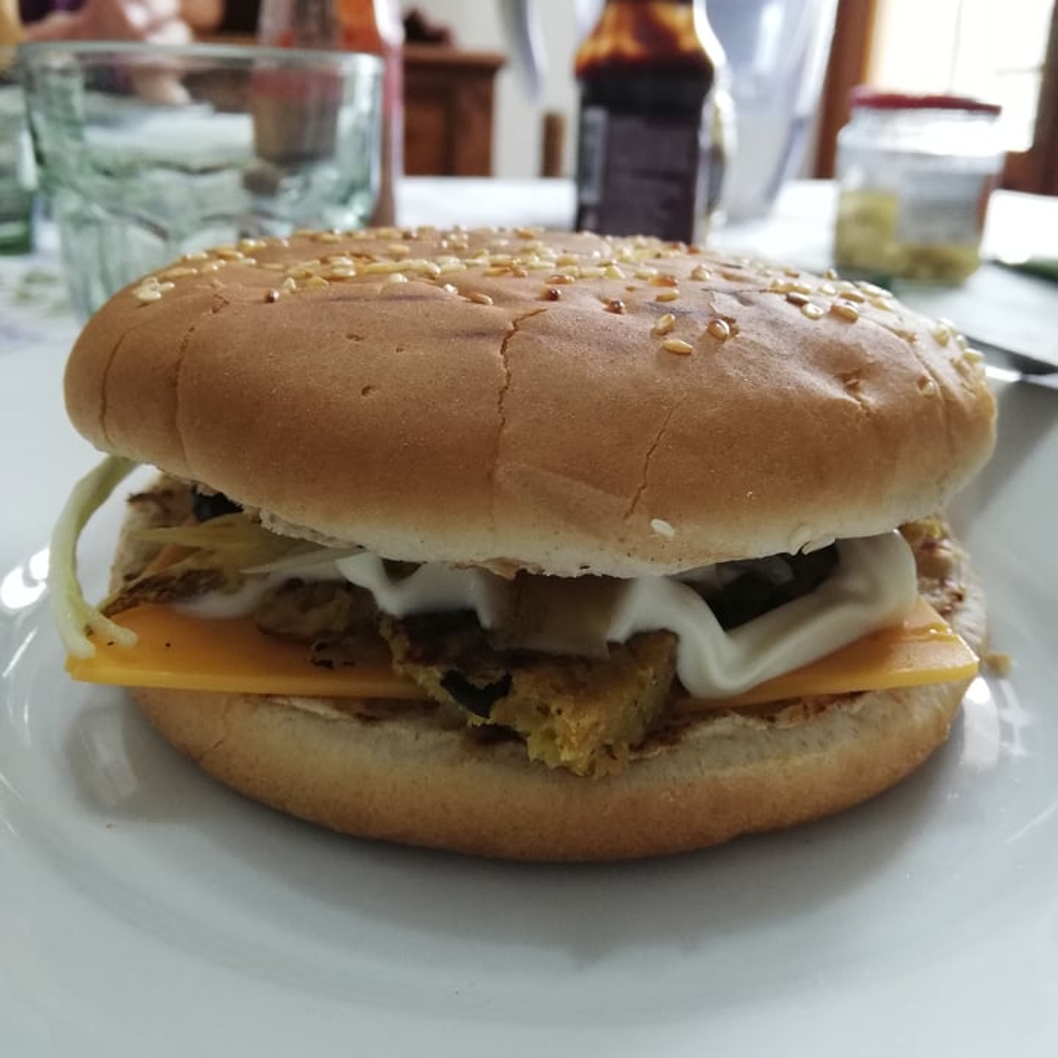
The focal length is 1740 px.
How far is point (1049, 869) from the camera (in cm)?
20.4
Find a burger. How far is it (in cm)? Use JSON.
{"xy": [529, 531], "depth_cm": 19.0}
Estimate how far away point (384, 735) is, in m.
0.205
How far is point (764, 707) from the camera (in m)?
0.211
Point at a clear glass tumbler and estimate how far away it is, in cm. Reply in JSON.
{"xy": [194, 150], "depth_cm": 37.2}
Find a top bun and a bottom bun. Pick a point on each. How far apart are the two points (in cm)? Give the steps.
Top bun: at (537, 398), depth: about 19.2 cm
Bottom bun: at (542, 801), depth: about 20.1 cm
Offset in the image plane: about 4.6 cm
Depth offset = 20.1 - 19.2 = 0.9 cm
Distance = sqrt(offset in the image plane^2 + depth offset^2) = sqrt(4.6^2 + 0.9^2) = 4.7 cm
